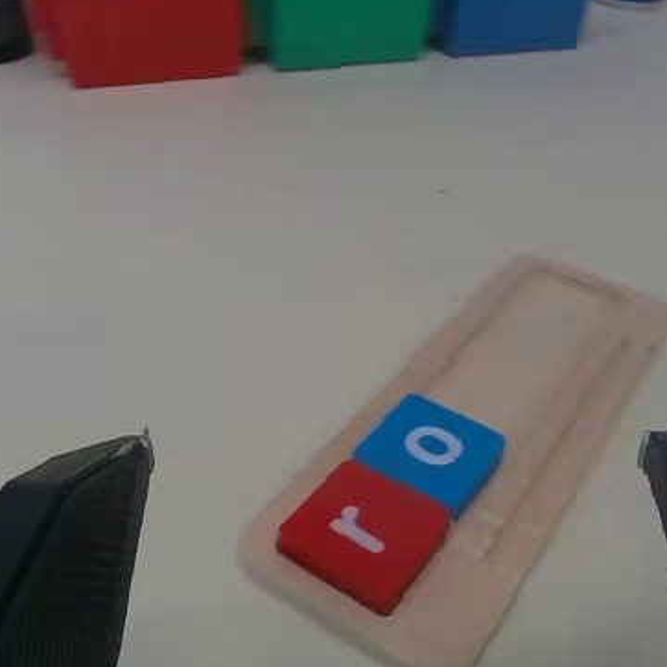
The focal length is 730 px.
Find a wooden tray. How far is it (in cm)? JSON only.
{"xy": [544, 354], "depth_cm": 26.0}
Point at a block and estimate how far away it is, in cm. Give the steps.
Pixel: (363, 533)
Opposite edges: (312, 496), (420, 568)
Apparent size = √((420 − 312)² + (568 − 496)²) = 130 px
Physical size ≈ 3.3 cm
Depth = focal length × physical size ÷ apparent size = 730 × 3.3 ÷ 130 = 18.5 cm
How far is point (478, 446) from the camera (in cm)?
20.6
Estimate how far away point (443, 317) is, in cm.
27.3
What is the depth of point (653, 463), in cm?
10.4
